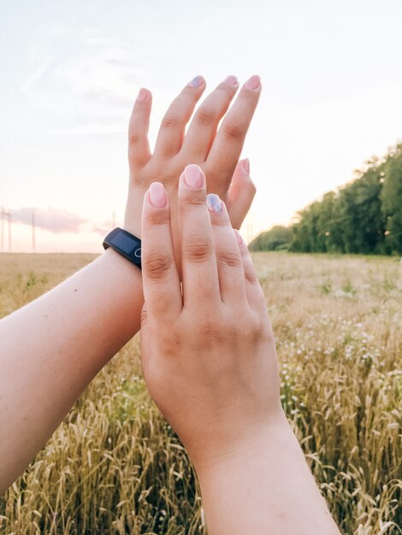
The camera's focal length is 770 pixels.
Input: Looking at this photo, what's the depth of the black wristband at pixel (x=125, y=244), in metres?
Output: ~0.615 m
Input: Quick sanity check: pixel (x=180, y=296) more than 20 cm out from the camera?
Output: yes
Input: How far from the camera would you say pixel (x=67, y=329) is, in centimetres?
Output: ~53.4 cm
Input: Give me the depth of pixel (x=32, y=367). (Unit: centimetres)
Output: ~50.4 cm
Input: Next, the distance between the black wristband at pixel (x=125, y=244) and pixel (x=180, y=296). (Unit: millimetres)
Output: ~209 mm
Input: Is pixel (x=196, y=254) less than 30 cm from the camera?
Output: no
